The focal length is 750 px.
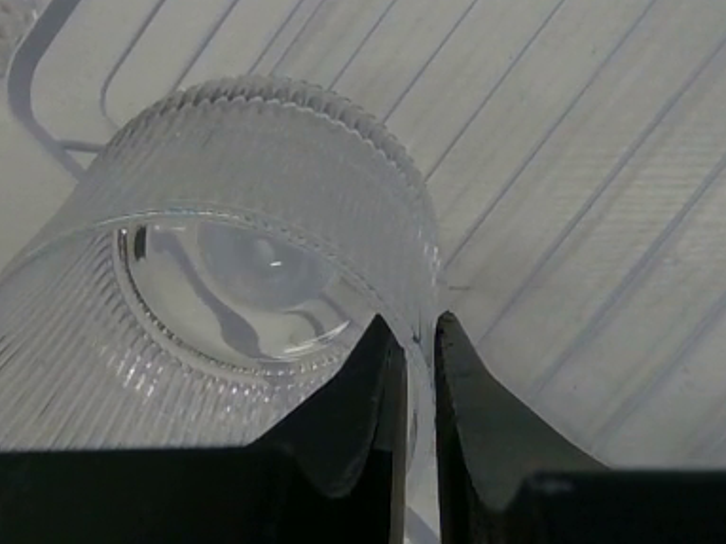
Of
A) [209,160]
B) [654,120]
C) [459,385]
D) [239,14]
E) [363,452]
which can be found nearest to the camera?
[363,452]

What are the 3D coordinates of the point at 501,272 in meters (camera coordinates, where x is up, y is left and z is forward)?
(0.000, -0.058, 0.309)

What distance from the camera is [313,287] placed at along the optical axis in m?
0.188

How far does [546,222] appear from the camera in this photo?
0.302 metres

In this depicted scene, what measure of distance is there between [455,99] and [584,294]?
101 mm

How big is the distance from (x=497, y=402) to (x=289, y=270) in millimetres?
98

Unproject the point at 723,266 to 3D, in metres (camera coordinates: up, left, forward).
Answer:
(0.002, -0.137, 0.273)

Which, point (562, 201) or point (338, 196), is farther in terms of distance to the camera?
point (562, 201)

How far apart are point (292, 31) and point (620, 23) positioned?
155 mm

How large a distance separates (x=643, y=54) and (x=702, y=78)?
1.00 inches

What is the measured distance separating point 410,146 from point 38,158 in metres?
0.219

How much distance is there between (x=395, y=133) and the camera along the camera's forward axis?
1.093 feet

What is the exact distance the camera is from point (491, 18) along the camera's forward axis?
1.037ft

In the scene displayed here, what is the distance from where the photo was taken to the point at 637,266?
286mm

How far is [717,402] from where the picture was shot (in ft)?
0.893

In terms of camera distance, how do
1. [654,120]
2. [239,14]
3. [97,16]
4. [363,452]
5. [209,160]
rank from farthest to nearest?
[97,16] → [239,14] → [654,120] → [209,160] → [363,452]

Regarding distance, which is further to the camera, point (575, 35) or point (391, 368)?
point (575, 35)

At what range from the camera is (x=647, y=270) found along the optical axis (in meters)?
0.284

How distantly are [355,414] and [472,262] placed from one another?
0.226 meters

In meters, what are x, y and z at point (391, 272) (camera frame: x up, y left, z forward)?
(0.000, -0.005, 0.134)

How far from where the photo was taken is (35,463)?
37mm

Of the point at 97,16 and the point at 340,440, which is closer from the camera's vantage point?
the point at 340,440

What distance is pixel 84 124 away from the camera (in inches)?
16.10
